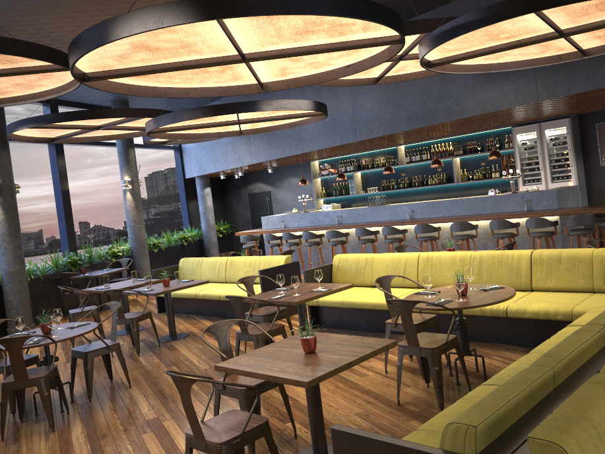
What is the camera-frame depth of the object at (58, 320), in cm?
611.6
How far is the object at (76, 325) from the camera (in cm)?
611.8
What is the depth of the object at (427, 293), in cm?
554.5
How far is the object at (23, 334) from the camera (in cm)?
603.4
